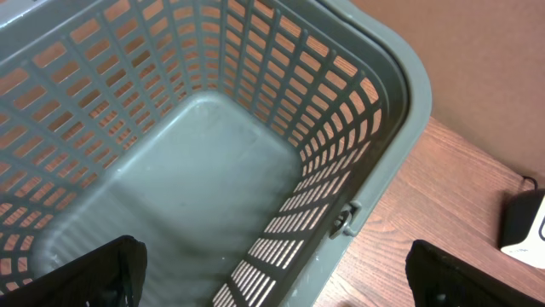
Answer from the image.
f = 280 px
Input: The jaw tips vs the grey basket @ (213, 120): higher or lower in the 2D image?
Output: lower
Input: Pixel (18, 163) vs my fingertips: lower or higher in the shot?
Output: higher
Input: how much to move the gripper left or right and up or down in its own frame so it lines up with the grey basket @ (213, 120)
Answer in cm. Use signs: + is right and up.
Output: (-10.1, -8.2)
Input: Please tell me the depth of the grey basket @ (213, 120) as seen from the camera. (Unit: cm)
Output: 46.4
